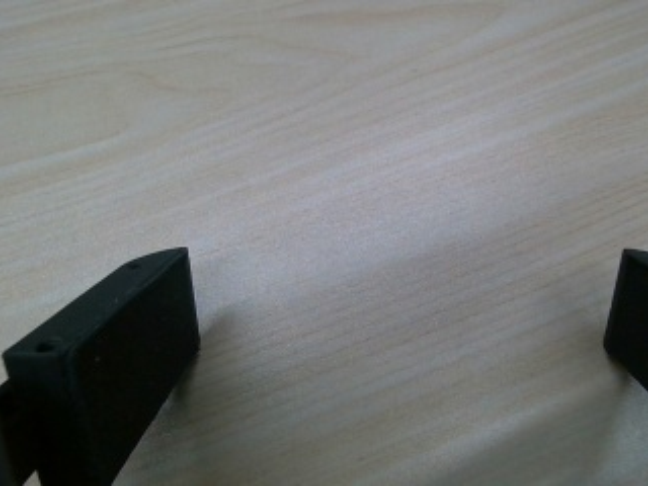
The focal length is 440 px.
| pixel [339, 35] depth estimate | 7.6 in |
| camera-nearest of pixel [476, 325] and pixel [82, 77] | pixel [476, 325] |
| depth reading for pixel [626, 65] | 6.7 in |
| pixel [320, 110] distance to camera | 6.8 in |
